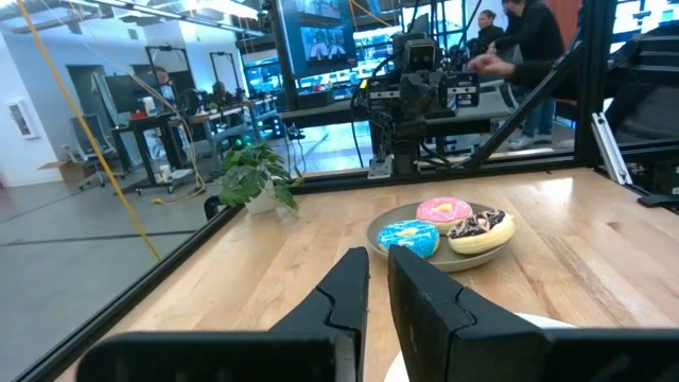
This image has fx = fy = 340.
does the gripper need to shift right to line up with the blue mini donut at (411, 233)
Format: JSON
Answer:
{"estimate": true}
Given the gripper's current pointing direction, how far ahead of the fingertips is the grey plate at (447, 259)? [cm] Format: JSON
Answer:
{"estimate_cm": 28.5}
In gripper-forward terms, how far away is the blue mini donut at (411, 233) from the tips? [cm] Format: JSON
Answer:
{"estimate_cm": 31.6}
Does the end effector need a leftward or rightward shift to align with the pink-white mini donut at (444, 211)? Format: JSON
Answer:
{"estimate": "right"}
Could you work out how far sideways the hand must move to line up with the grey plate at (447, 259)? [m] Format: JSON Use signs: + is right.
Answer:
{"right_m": 0.122}
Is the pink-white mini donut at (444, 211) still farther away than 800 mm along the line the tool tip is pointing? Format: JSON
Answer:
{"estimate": false}
